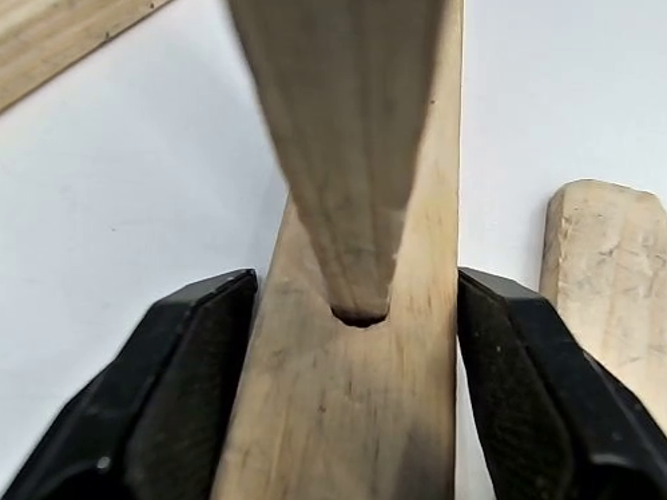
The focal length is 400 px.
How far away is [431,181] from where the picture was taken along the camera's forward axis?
0.328 feet

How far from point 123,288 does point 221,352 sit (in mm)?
43

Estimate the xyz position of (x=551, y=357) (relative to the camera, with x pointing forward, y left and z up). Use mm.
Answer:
(60, -33, -16)

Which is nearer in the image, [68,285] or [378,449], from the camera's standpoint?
[378,449]

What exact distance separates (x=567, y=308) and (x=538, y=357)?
0.142 ft

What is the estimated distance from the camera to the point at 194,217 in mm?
120

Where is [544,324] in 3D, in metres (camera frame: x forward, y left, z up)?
(0.067, -0.035, -0.012)

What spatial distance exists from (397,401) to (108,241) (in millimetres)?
90

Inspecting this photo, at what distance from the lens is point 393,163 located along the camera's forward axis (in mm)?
43

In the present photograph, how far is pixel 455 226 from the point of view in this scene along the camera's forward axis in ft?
0.313

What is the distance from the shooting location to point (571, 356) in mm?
60

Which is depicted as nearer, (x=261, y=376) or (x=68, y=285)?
(x=261, y=376)

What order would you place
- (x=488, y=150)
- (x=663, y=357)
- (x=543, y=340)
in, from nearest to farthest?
(x=543, y=340)
(x=663, y=357)
(x=488, y=150)

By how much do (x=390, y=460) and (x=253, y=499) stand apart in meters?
0.025

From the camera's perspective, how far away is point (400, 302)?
83mm

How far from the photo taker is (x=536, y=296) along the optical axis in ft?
0.243

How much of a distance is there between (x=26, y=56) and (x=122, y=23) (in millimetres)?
38

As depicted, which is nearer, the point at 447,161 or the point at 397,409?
the point at 397,409

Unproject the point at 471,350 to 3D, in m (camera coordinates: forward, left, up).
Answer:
(0.085, -0.029, -0.021)

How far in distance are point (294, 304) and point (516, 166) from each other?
9.1 cm

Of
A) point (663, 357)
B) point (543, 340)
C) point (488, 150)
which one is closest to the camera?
point (543, 340)

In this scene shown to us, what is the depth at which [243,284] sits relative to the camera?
3.70 inches

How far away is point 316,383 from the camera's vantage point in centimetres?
7.7
